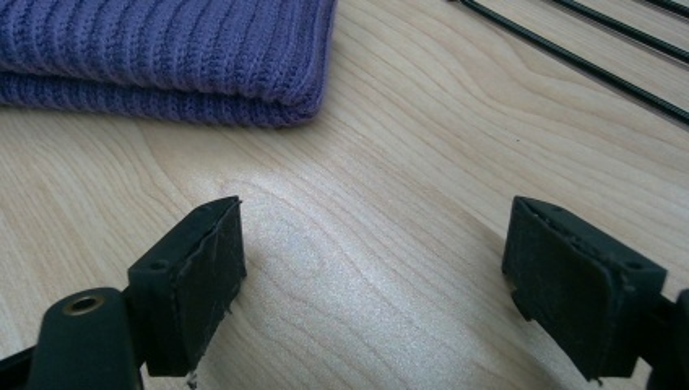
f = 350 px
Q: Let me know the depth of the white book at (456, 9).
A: not visible
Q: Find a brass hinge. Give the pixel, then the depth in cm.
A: brass hinge not found
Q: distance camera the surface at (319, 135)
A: 12.7 centimetres
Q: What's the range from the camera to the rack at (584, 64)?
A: 14.4 centimetres
